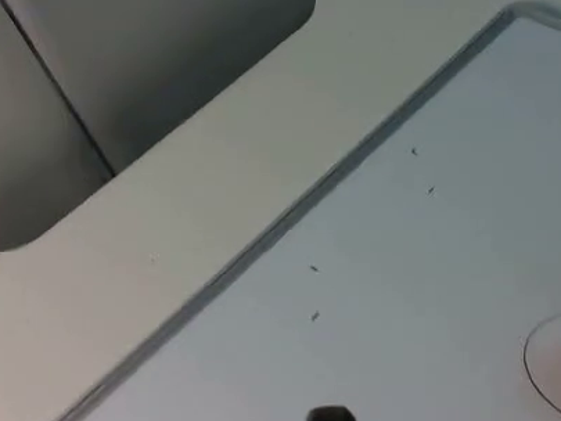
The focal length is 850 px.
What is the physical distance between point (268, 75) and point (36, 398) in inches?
13.61

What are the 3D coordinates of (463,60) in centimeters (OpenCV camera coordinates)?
(15.8, -13.0, 73.0)

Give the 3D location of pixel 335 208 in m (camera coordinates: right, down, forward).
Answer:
(0.043, -0.002, 0.661)

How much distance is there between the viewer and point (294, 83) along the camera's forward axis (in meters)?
0.768

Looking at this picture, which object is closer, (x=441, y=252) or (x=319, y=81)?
(x=441, y=252)

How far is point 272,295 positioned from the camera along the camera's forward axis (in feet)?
2.053

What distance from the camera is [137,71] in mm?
778

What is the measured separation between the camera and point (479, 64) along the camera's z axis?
2.361ft

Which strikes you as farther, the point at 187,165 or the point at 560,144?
the point at 187,165

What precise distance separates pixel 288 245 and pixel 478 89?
210 millimetres

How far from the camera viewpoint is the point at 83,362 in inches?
24.97

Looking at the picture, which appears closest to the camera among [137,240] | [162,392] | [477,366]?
[477,366]

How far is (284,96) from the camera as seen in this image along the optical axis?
29.96 inches

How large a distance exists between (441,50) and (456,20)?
4.1 centimetres

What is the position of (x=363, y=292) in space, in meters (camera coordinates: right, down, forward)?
(0.060, 0.059, 0.607)

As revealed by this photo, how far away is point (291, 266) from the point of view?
637mm

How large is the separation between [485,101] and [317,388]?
28.1cm

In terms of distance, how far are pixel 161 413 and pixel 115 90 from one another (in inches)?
12.41

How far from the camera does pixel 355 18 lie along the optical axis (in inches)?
31.61

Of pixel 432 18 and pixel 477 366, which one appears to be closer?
pixel 477 366

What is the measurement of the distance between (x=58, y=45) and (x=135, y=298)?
220mm

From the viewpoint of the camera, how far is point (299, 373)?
580mm

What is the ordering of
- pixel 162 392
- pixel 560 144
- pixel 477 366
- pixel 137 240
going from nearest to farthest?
pixel 477 366
pixel 162 392
pixel 560 144
pixel 137 240
